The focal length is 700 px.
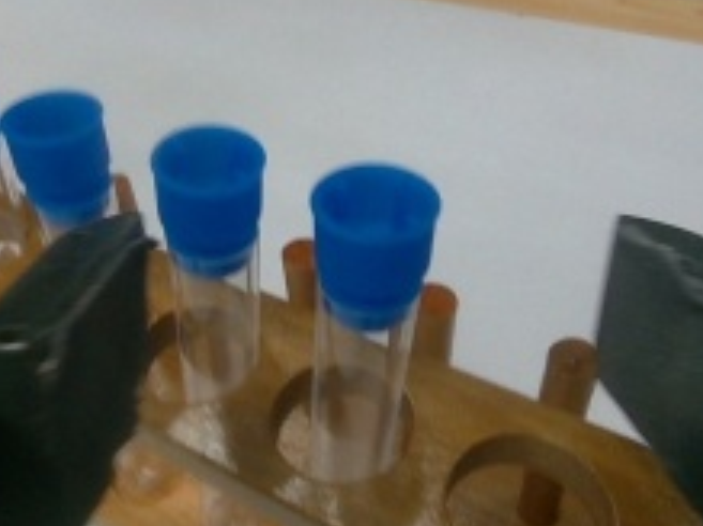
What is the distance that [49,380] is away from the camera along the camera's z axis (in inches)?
2.50

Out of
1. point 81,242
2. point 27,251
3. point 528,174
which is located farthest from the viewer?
point 528,174

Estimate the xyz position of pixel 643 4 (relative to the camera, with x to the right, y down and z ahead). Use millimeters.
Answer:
(175, -156, 421)

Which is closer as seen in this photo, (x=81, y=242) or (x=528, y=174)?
(x=81, y=242)

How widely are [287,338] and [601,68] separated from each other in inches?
10.74

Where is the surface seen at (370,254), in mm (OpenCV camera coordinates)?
(2, -1, 72)

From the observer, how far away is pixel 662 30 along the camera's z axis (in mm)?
398

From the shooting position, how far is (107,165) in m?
0.114

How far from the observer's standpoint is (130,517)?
17.5 centimetres

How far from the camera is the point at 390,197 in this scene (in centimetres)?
7.8

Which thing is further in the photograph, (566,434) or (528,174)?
(528,174)

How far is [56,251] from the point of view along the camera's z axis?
82 millimetres

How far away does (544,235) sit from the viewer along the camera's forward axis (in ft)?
0.854

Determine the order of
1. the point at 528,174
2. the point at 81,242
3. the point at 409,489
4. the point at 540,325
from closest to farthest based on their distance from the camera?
the point at 81,242 → the point at 409,489 → the point at 540,325 → the point at 528,174

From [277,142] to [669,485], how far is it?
239 mm

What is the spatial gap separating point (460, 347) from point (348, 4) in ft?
0.821

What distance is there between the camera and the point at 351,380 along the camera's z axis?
3.79 inches

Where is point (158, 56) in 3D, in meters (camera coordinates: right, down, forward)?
(-0.106, -0.114, 0.370)

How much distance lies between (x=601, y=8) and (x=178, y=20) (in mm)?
253

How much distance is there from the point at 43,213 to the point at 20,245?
35 millimetres

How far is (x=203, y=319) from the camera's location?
0.111 m

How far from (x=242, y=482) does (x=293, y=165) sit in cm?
20.5

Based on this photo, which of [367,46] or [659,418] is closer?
[659,418]
